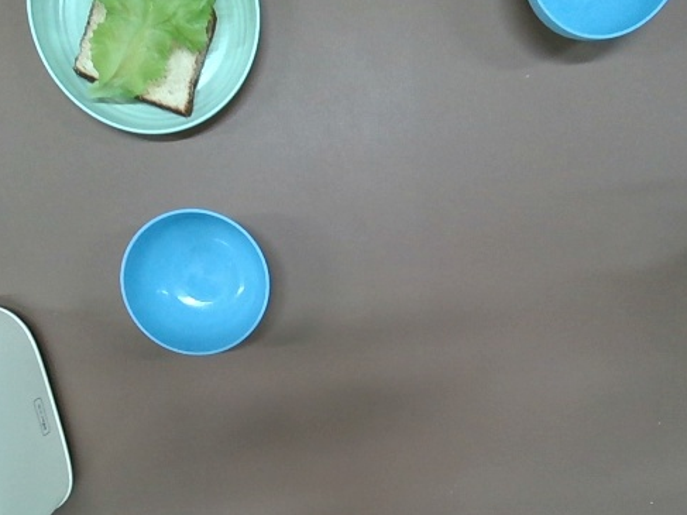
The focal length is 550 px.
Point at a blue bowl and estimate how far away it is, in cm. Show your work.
Pixel: (193, 273)
Opposite edges: (122, 282), (268, 282)
Apparent size = 268 − 122 = 146 px
Physical size ≈ 13.4 cm
Depth = focal length × physical size ÷ apparent size = 550 × 13.4 ÷ 146 = 50.5 cm
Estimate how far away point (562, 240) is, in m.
0.55
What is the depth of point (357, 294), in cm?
55.9
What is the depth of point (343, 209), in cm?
53.9
